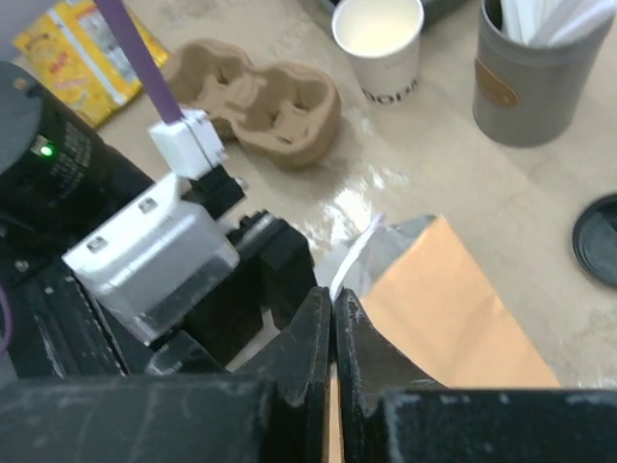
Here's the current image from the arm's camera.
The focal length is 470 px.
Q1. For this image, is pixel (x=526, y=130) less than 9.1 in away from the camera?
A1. No.

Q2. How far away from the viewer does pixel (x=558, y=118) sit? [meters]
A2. Roughly 0.443 m from the viewpoint.

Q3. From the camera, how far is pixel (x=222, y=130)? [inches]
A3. The camera is 21.2 in from pixel (x=222, y=130).

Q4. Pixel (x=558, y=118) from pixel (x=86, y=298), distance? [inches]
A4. Looks like 21.9 in.

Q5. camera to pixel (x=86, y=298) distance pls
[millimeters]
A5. Its depth is about 575 mm.

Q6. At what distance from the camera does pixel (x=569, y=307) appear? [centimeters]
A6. About 42.3 cm.

